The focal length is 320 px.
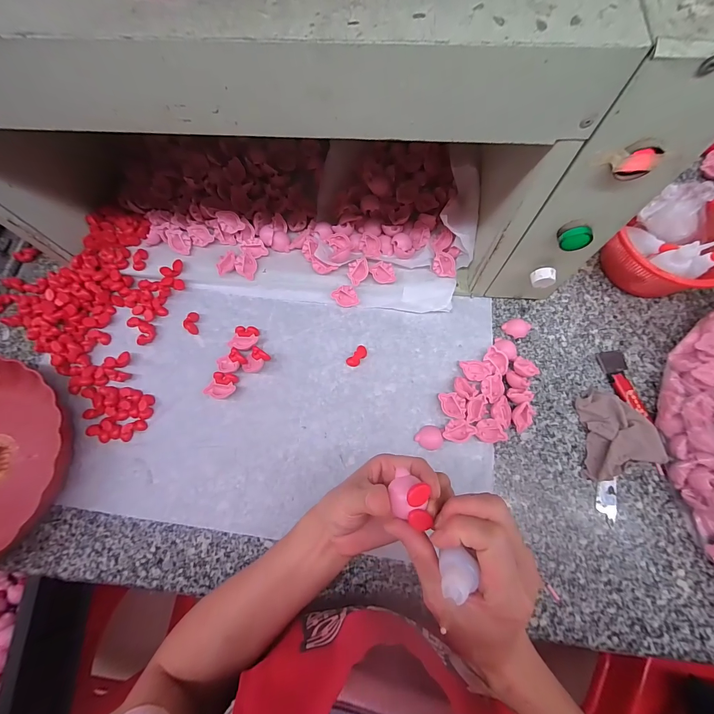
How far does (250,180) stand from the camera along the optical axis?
0.465m

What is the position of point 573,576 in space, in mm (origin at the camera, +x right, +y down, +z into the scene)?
(231, 234, 346)

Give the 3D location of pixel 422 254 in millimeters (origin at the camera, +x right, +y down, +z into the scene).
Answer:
(91, -141, 446)

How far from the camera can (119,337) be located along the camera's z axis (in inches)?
17.68

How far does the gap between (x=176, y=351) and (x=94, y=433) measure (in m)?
0.132

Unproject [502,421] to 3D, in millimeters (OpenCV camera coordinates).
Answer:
(173, 77, 386)

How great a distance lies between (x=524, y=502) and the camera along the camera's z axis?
1.214ft

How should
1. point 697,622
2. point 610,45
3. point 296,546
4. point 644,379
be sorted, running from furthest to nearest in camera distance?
point 644,379 → point 697,622 → point 296,546 → point 610,45

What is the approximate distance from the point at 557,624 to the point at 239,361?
453 mm

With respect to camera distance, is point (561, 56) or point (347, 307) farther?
point (347, 307)

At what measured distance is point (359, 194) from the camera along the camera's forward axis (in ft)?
1.525

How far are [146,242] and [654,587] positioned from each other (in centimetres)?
75.2

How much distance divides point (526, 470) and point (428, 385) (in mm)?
149

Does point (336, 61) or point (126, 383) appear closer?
point (336, 61)

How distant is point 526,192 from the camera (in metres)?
0.281

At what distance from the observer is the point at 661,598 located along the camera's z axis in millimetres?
339

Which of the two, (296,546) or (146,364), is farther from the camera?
(146,364)

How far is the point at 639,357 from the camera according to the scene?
423mm

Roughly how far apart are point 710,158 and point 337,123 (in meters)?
0.648

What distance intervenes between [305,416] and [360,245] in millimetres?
242

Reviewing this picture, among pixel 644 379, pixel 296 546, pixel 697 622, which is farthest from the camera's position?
pixel 644 379

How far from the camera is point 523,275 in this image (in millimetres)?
396

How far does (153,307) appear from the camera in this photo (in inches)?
17.66
